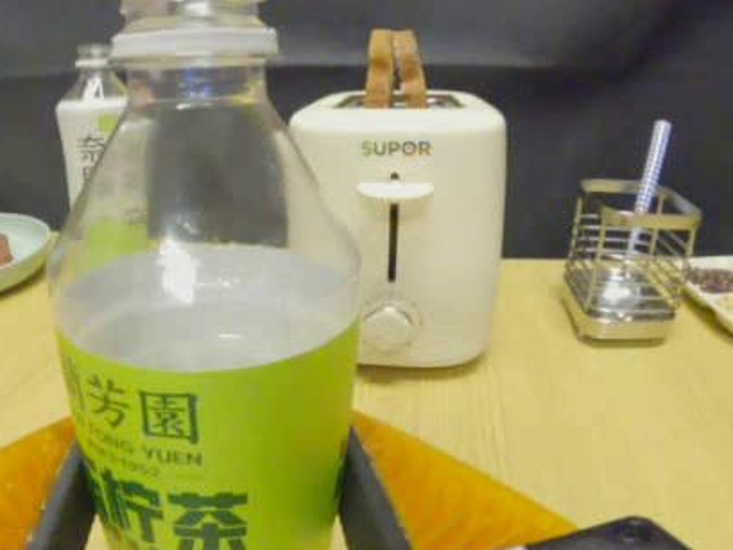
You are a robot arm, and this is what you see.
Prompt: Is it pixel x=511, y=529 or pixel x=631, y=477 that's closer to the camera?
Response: Pixel x=511, y=529.

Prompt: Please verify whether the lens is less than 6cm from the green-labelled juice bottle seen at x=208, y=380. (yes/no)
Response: No.

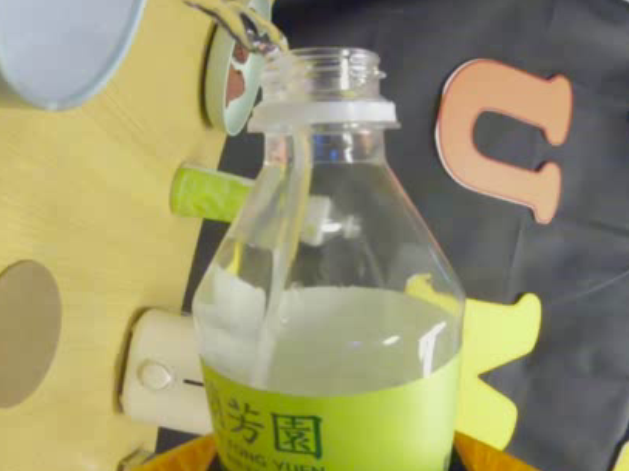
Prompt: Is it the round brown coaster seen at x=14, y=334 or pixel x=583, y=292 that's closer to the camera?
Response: The round brown coaster seen at x=14, y=334.

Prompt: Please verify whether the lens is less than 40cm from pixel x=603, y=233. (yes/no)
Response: No.

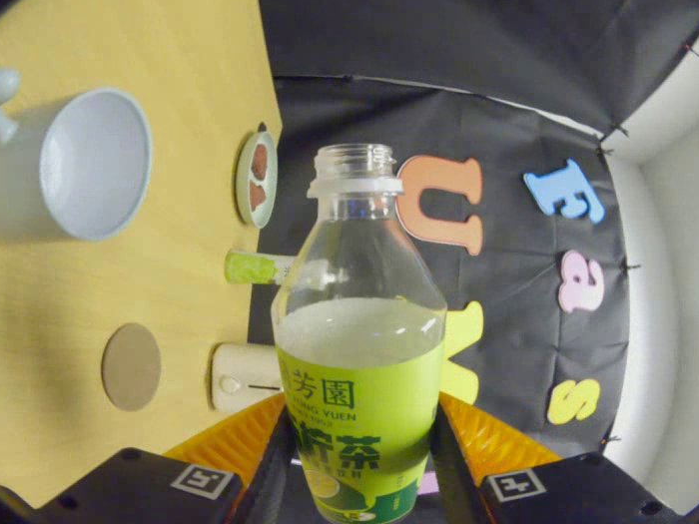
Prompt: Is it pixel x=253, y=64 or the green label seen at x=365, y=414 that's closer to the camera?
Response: The green label seen at x=365, y=414.

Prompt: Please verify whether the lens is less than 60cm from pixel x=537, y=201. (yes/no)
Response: No.

